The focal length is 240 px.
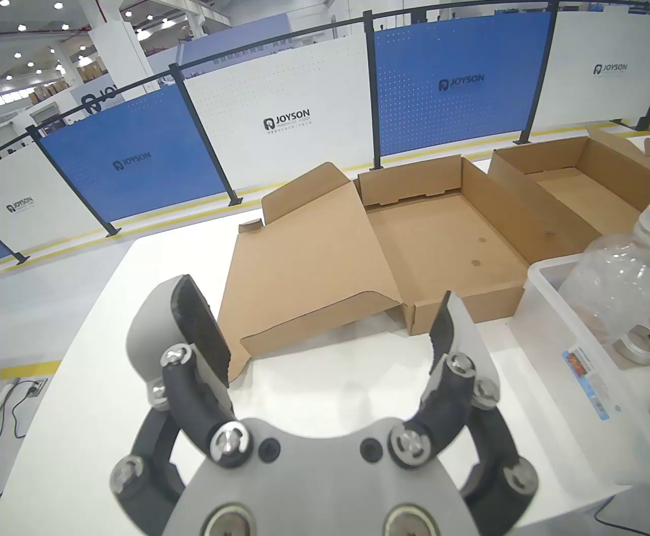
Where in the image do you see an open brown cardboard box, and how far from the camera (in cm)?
[436, 239], 40.9 cm

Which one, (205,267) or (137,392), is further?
(205,267)

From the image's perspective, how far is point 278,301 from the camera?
1.145ft

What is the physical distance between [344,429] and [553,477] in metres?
0.19

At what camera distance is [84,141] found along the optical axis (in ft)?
6.66

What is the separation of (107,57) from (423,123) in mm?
3200

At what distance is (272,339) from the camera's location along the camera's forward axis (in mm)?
283

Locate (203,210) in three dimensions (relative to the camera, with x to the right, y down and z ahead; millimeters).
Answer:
(-1230, -718, 2550)

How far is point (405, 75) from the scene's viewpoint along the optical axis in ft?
6.13

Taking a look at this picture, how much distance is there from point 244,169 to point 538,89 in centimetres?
272.2

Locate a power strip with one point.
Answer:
[38,386]

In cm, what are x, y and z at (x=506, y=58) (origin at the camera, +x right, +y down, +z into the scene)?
(148.9, -176.5, 175.6)

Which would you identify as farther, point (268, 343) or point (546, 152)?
point (546, 152)

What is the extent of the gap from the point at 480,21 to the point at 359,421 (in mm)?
2711

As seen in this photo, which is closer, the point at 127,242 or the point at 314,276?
the point at 314,276

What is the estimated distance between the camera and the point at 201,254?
514 mm

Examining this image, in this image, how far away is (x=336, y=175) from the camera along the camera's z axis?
47.1 cm

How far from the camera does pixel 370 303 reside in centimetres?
25.8

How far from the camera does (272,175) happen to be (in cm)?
241.7
